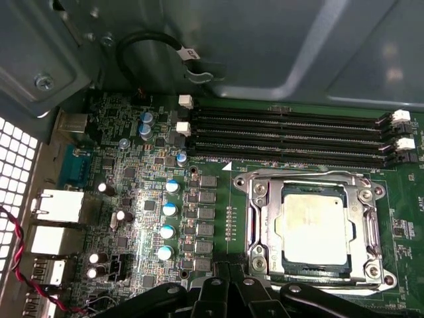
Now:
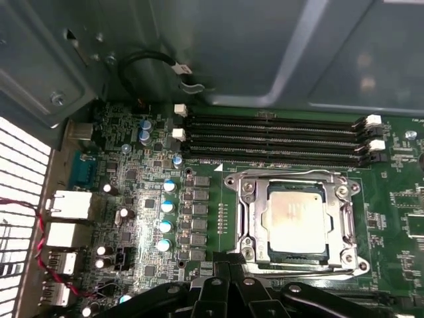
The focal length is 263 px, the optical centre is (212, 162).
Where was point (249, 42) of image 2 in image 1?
[267, 22]
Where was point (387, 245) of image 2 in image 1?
[416, 257]
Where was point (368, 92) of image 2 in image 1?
[395, 86]
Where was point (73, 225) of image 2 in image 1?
[62, 229]
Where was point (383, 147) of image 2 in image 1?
[412, 146]
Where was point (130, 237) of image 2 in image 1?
[127, 243]
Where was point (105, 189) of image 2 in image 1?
[100, 189]
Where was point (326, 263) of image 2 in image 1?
[347, 276]
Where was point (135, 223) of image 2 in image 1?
[133, 227]
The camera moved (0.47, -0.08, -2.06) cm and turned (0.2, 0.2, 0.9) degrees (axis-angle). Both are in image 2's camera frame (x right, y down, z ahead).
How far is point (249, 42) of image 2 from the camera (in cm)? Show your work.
In image 1: (267, 22)
Lens distortion: small
Without the rotation = (267, 22) rotated by (-0.2, -0.2, -0.9) degrees = (264, 22)
Parallax in y = 22 - 42 = -20 px
Pixels from centre = 22 - 162 = -140 px
Depth = (focal length · move down - pixels from centre · move ahead) / parallax = (263 · (-0.08) - (-140) · (-2.06)) / (-20) = (-21.04 - 288.4) / (-20) = -309.44 / (-20) = 15.5 cm
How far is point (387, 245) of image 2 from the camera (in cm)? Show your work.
In image 1: (416, 257)
Lens distortion: small
Without the rotation = (416, 257) rotated by (-0.2, -0.2, -0.9) degrees = (416, 255)
Parallax in x = 416 - 387 = 29 px
Pixels from centre = 416 - 212 = 204 px
Depth = (focal length · move right - pixels from centre · move ahead) / parallax = (263 · 0.47 - 204 · (-2.06)) / 29 = (123.61 - (-420.24)) / 29 = 543.85 / 29 = 18.8 cm
